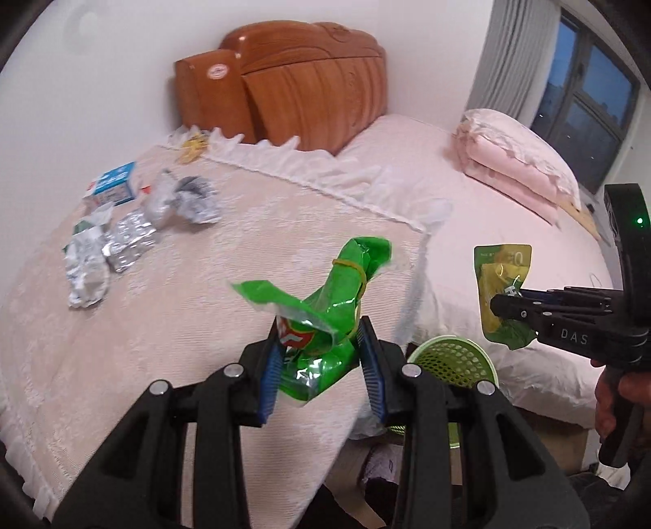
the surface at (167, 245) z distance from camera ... 27 centimetres
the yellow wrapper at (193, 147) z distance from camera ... 37 centimetres
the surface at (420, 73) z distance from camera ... 121 centimetres
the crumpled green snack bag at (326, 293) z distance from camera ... 11 centimetres
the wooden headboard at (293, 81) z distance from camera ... 58 centimetres
